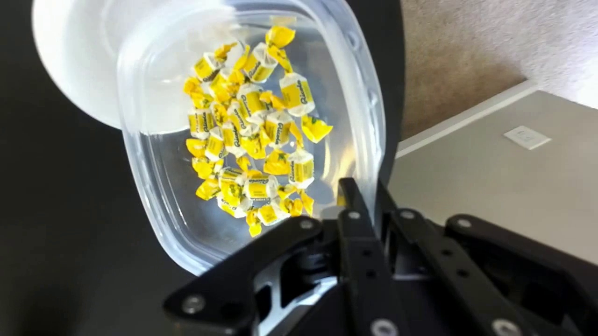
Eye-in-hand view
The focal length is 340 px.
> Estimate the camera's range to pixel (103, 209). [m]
~0.429 m
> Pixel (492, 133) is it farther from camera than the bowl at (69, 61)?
Yes
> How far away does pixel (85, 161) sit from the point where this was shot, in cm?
~39.5 cm
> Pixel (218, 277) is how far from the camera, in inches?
~3.7 in
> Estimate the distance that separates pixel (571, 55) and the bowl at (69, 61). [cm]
~141.0 cm
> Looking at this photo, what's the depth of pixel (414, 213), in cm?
~13.0 cm
